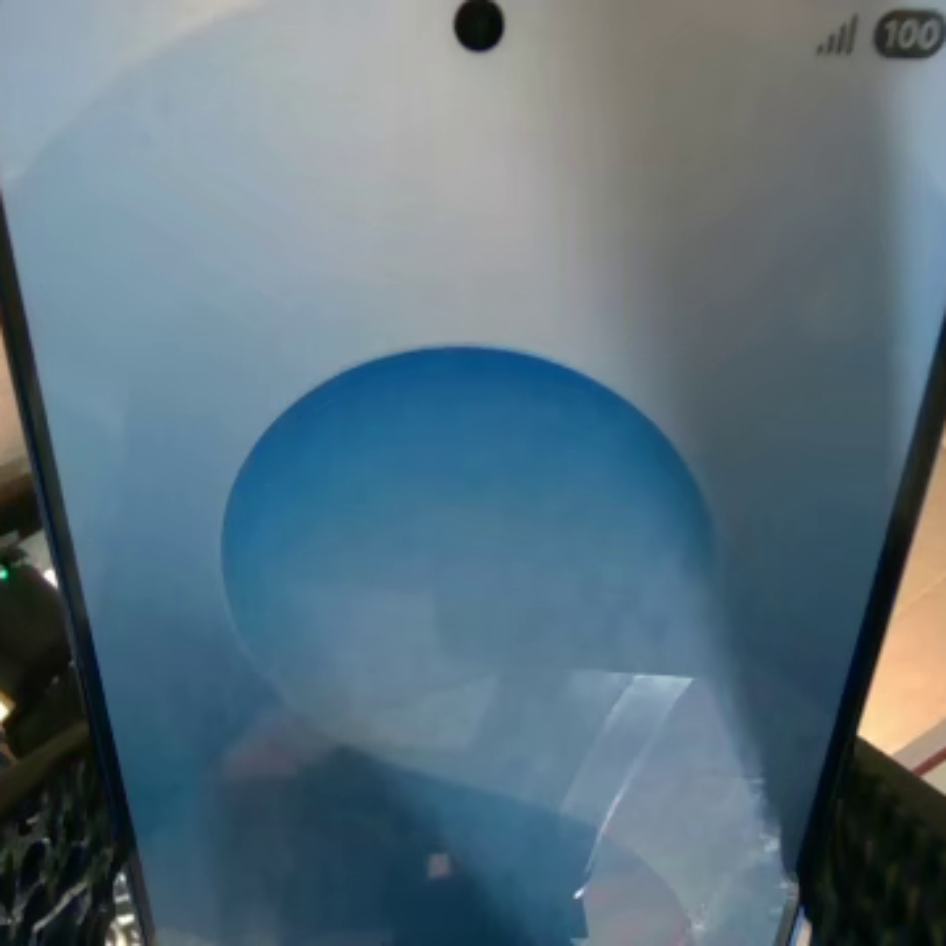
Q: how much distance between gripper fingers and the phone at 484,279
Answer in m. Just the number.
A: 0.056
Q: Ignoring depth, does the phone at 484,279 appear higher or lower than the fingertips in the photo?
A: higher
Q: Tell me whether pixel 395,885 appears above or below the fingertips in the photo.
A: below
